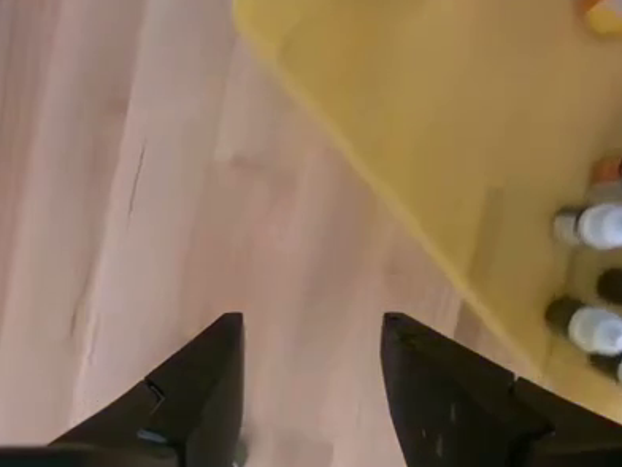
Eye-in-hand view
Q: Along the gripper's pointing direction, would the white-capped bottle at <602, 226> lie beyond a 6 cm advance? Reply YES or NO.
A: YES
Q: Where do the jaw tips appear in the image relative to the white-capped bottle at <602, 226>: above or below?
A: The jaw tips appear below the white-capped bottle at <602, 226> in the image.
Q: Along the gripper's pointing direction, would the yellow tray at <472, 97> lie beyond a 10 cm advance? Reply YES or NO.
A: YES
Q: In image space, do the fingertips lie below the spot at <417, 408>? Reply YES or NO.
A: NO.
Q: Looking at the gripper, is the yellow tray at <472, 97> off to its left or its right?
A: Right, that's it.
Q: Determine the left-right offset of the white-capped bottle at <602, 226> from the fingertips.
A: It comes to 11.7 cm right.
